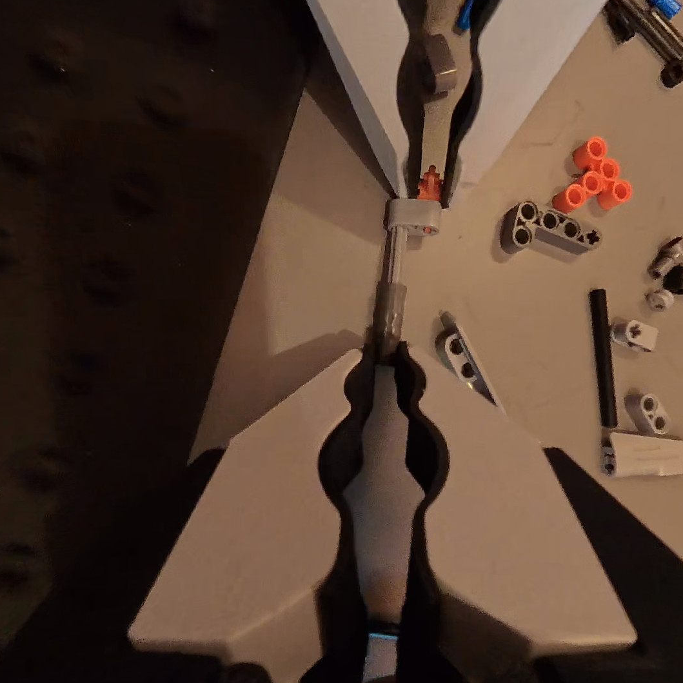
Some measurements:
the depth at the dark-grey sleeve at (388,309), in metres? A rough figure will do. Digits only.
0.15
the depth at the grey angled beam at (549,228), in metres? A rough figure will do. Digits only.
0.16
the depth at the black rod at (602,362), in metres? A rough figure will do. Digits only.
0.17
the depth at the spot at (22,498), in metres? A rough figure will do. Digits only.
0.12
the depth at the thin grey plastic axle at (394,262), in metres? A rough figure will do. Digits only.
0.15
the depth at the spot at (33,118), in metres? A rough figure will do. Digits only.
0.13
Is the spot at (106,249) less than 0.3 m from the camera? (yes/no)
Yes
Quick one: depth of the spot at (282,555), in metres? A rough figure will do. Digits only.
0.07
